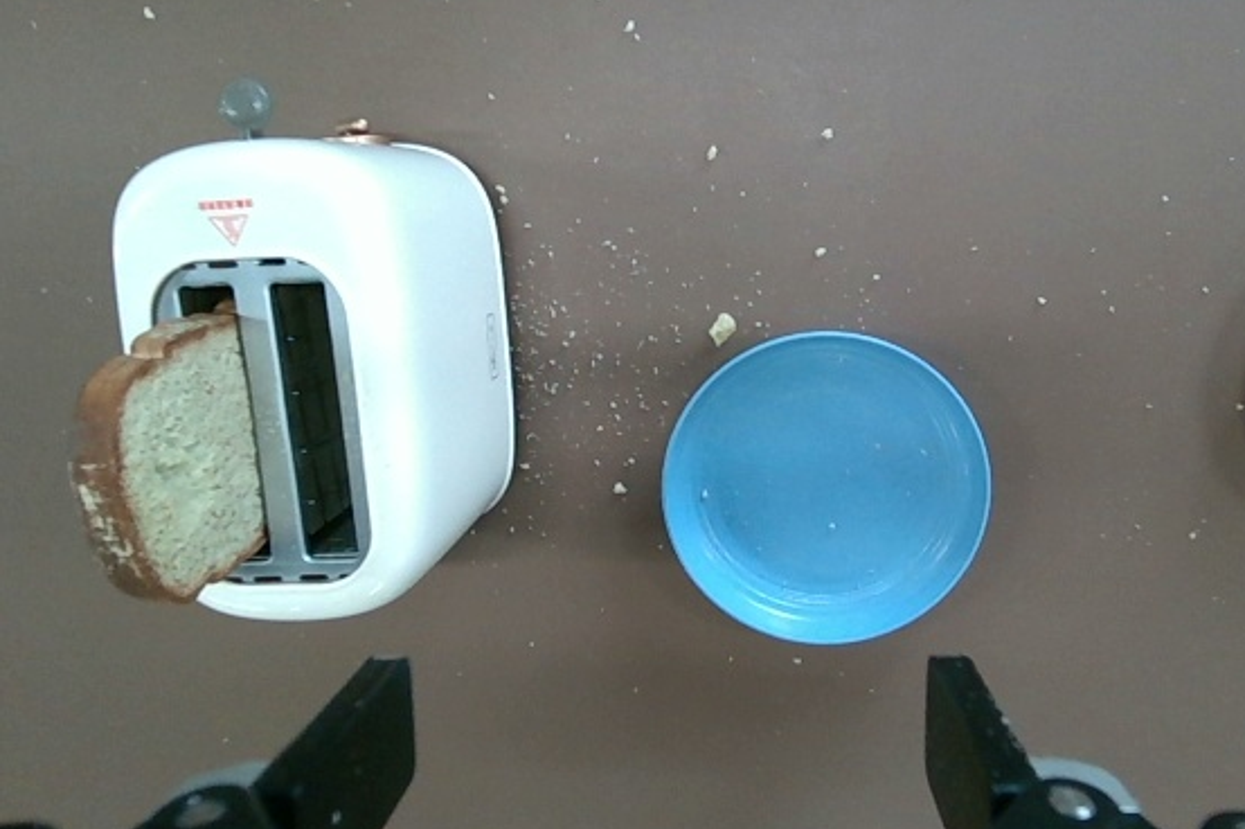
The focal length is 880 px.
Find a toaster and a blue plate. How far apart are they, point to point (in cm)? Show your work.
Toaster: pixel (352, 251), depth ≈ 37.1 cm
Blue plate: pixel (827, 469), depth ≈ 54.2 cm
Difference in the image plane ≈ 25.1 cm
Depth difference = 54.2 − 37.1 = 17.1 cm
Straight-line distance = √(difference in the image plane² + depth difference²) = √(25.1² + 17.1²) = 30.4 cm
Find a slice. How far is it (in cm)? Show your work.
Position in the image: (167, 465)
Edge pixels: (148, 332), (181, 600)
Size in pixels = √((181 − 148)² + (600 − 332)²) = 270 px
Actual size ≈ 10.6 cm
Depth = focal length × actual size ÷ size in pixels = 880 × 10.6 ÷ 270 = 34.5 cm
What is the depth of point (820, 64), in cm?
50.5
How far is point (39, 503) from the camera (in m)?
0.574
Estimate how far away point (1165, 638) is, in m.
0.561
